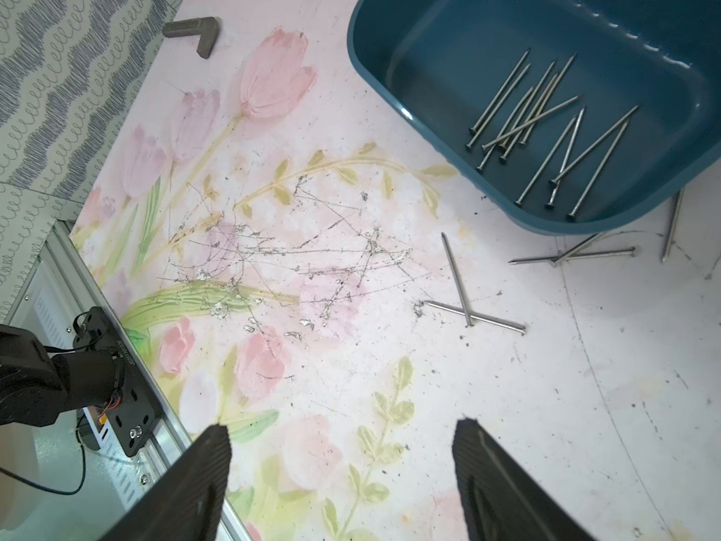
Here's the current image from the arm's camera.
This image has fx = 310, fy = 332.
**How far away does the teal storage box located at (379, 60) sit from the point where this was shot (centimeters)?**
28.2 centimeters

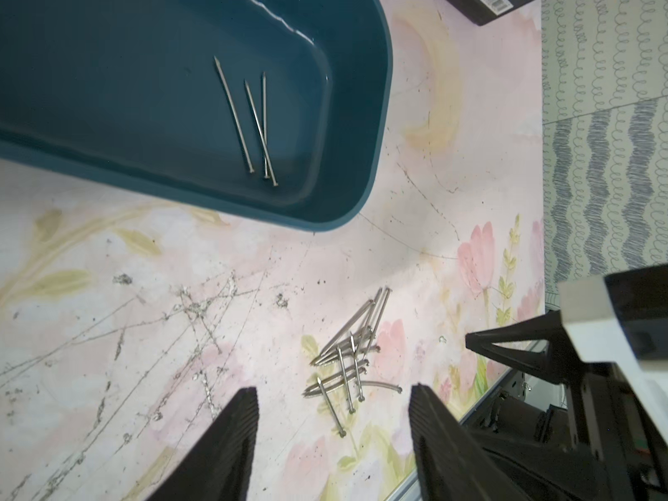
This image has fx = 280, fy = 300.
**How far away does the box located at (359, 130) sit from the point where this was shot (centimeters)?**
21.4 centimeters

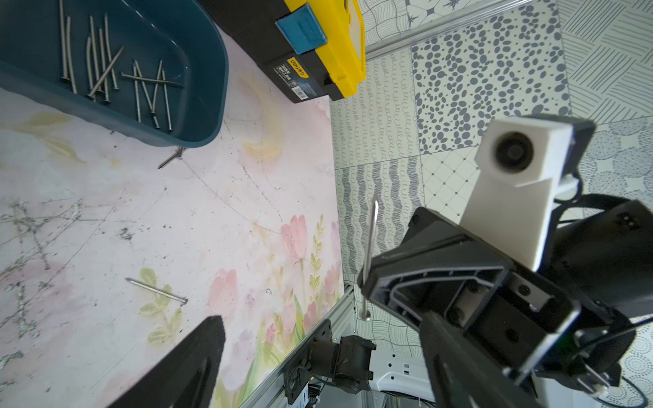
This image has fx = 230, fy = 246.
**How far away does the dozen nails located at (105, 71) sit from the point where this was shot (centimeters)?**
22.8 centimeters

